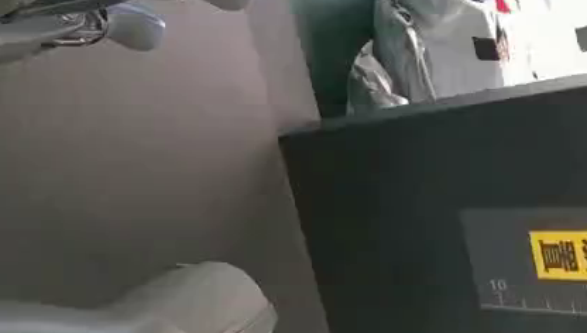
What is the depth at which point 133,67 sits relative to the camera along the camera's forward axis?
0.875 feet

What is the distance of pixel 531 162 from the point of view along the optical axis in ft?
0.889

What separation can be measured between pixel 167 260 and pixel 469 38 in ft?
0.897

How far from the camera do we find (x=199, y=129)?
29.7cm

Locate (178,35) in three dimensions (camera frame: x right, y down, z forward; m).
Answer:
(-0.057, -0.065, 0.293)

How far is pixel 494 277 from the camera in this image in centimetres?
29.5

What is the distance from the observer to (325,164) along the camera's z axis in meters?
0.333

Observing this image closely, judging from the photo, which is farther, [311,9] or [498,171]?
[311,9]

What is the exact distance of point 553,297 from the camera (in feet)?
0.924

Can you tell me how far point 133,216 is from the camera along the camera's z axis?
25.6 centimetres

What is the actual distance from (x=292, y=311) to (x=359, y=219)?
6.3 cm

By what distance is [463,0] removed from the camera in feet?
1.408

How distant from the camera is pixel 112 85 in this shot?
10.04 inches

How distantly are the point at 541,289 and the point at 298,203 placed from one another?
13.0 cm

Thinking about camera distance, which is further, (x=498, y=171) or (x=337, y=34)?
(x=337, y=34)

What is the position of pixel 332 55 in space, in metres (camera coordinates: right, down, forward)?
(0.025, -0.077, 0.426)

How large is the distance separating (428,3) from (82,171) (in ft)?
0.940

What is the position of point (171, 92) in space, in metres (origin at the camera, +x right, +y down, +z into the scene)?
(-0.059, -0.035, 0.284)

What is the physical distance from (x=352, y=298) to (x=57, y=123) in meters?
0.194

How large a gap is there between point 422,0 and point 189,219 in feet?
0.811

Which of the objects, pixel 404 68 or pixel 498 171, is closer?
pixel 498 171
